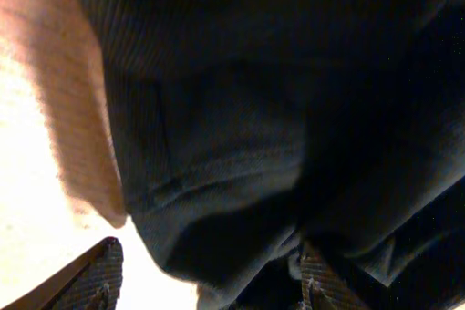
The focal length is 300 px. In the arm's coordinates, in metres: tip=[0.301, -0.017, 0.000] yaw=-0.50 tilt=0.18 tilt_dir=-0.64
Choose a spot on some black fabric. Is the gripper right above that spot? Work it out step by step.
Black fabric: at (302, 94)
Spot straight below the gripper: (197, 223)
Gap right in the picture ≈ 0.031 m
Gap up in the picture ≈ 0.047 m
Picture right, in the arm's axes = (cos(yaw), sin(yaw)) = (cos(-0.50), sin(-0.50)) = (0.878, -0.479)
Picture up, in the arm's axes = (-sin(yaw), cos(yaw)) = (0.479, 0.878)
Move = gap right * picture right + gap up * picture up = 0.031 * (0.878, -0.479) + 0.047 * (0.479, 0.878) = (0.050, 0.026) m
Target = tip + move = (0.301, -0.017) + (0.050, 0.026) = (0.351, 0.009) m
Length of the move = sqrt(0.050^2 + 0.026^2) = 0.056 m
Lined up (within 0.02 m)? 0.056 >= 0.02, so no
